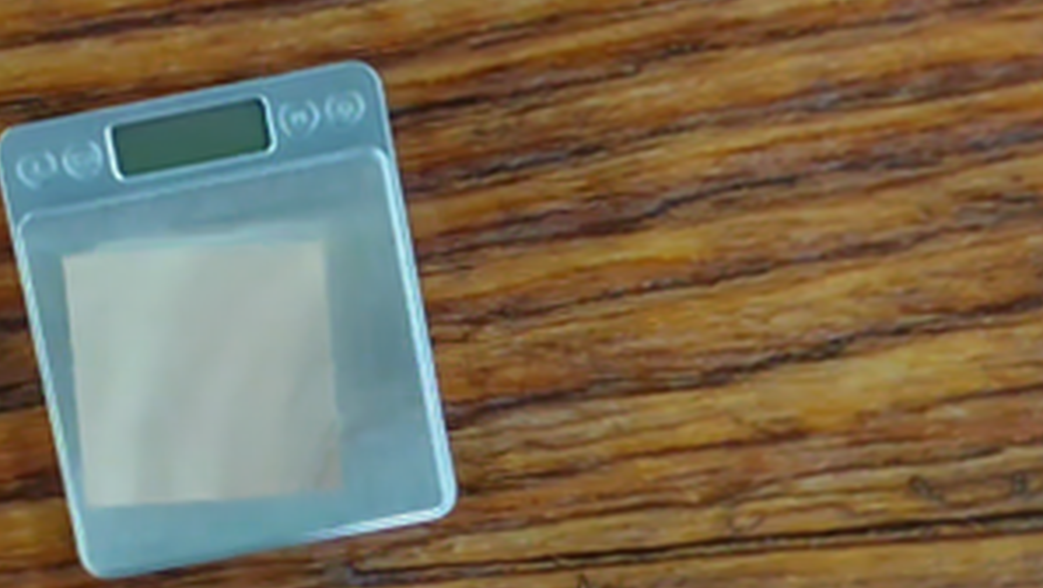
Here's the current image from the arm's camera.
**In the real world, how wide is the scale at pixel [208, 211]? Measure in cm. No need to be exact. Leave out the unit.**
10

